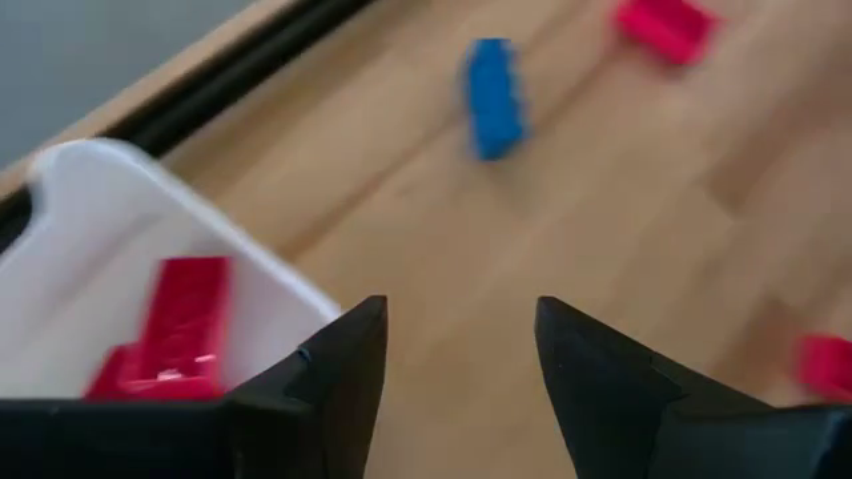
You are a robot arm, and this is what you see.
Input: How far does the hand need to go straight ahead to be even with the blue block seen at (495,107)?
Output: Roughly 162 millimeters.
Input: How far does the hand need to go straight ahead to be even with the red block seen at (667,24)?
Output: Roughly 227 millimeters.
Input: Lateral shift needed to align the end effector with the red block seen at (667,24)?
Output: 151 millimeters to the right.
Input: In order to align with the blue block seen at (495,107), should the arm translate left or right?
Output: Right.
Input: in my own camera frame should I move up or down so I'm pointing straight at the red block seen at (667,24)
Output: Up.
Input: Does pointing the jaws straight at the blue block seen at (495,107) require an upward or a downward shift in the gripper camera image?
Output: Up.
